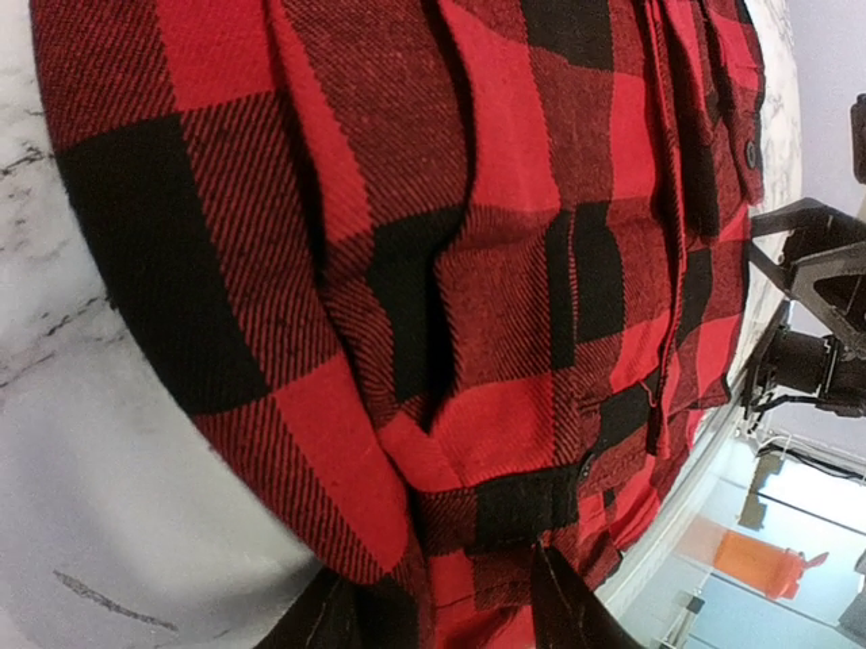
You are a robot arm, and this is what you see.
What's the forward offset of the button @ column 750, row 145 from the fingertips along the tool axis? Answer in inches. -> Close to 4.3 in.
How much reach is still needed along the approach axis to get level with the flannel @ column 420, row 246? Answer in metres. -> Something like 0.010 m.
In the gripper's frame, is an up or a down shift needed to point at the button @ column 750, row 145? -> For pointing at the button @ column 750, row 145, the required vertical shift in the tool frame is up.
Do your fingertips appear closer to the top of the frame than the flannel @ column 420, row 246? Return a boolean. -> False.
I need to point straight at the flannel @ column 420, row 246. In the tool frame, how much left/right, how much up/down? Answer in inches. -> The gripper should go 0.2 in left and 2.7 in up.
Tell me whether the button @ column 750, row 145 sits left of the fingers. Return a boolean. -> false
